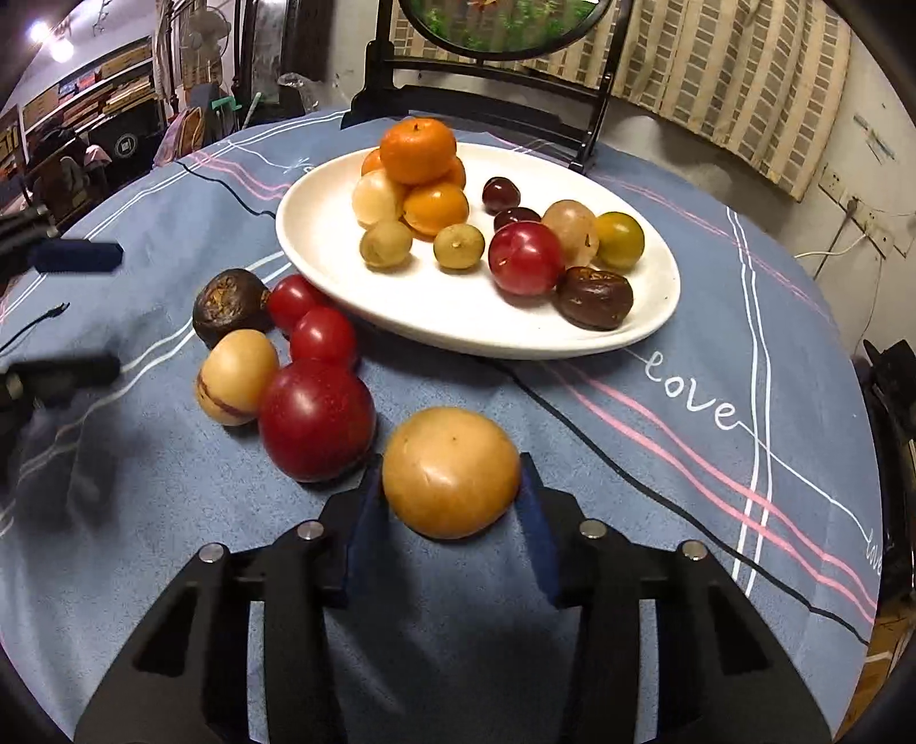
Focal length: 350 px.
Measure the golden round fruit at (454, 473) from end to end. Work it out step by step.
Actual span: about 4.3 cm
Edge pixels: (382, 473), (520, 473)
Span in pixels = 520 - 382 = 138 px
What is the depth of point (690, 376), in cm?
16.7
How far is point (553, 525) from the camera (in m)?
0.080
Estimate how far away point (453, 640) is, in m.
0.089
